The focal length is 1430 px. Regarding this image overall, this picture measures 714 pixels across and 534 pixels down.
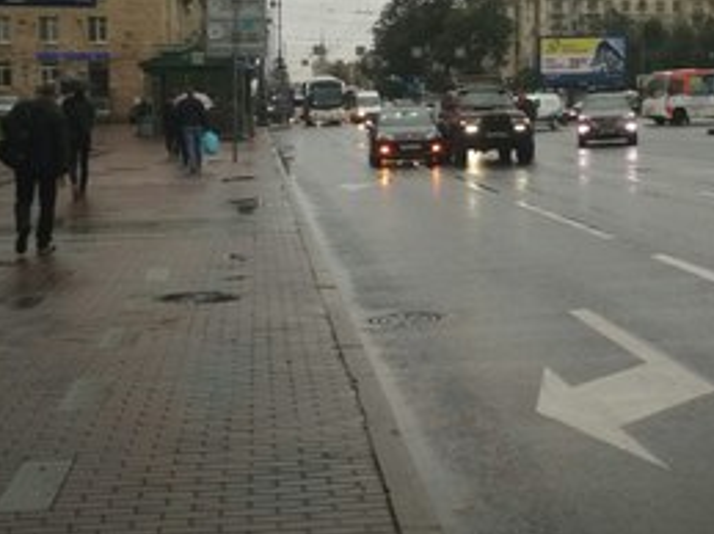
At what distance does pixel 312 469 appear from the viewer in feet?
20.3

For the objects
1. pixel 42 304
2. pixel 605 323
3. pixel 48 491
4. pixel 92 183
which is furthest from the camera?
pixel 92 183

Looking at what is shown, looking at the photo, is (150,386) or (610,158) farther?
(610,158)

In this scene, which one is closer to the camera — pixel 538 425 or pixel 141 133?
pixel 538 425

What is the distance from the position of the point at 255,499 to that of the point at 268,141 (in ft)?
162

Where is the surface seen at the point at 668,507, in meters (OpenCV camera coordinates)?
(1.21, 0.94, 5.53)

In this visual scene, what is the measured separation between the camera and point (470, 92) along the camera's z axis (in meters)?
36.6

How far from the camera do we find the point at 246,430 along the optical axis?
6955mm

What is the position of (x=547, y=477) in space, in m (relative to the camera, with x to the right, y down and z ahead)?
(0.81, 0.89, 6.09)

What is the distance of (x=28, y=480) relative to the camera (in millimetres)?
6211

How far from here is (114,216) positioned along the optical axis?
19988mm

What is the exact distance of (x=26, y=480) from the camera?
6.21m

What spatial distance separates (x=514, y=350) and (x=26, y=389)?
2937 millimetres

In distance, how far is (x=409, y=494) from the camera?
567 centimetres

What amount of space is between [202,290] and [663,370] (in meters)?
5.04

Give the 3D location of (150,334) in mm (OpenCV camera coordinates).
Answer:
(-1387, 449, 9959)

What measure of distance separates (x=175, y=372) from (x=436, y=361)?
1.57 meters

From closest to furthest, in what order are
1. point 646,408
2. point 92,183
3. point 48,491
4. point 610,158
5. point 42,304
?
point 48,491, point 646,408, point 42,304, point 92,183, point 610,158

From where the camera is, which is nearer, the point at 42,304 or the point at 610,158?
the point at 42,304

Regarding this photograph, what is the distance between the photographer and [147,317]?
1072 cm

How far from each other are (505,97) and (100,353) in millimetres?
27572

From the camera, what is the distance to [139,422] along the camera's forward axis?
285 inches

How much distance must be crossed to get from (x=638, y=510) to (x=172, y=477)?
77.0 inches
